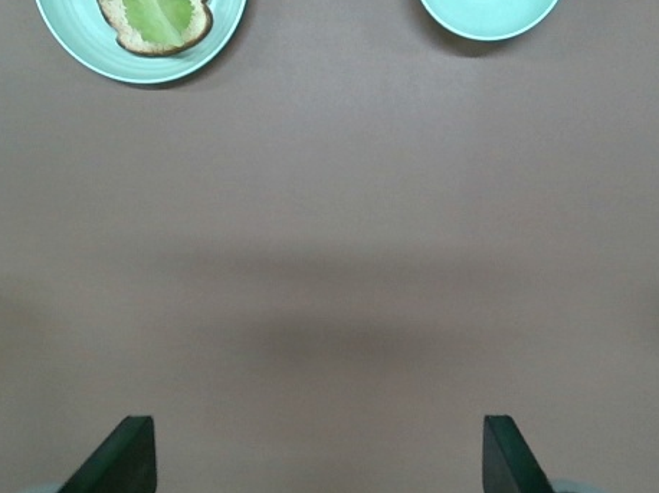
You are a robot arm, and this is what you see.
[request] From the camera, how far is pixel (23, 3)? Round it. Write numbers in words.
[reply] fifty-four centimetres
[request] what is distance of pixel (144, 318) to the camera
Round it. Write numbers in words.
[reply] fifty-nine centimetres
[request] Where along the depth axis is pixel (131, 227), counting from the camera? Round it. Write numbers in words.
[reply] fifty-eight centimetres
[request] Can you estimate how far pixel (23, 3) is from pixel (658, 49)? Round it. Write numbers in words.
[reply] sixty-one centimetres
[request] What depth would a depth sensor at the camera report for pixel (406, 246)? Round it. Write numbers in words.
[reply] fifty-six centimetres
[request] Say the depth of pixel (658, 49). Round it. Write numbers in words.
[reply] fifty-one centimetres
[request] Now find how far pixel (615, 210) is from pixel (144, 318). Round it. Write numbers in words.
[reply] forty-nine centimetres
